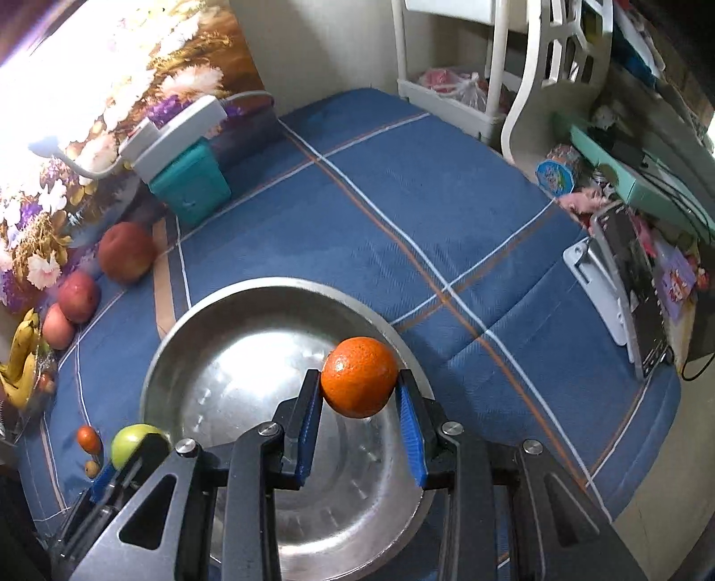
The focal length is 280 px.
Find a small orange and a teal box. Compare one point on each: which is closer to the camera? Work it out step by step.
Small orange: pixel (358, 378), depth ≈ 10.3 cm
Teal box: pixel (192, 186), depth ≈ 24.1 cm
Compare the depths: 10.3 < 24.1
Answer: small orange
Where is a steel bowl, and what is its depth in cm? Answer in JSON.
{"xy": [241, 351], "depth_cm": 21.0}
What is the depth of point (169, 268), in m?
0.256
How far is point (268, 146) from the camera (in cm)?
32.7
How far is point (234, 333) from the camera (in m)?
0.211
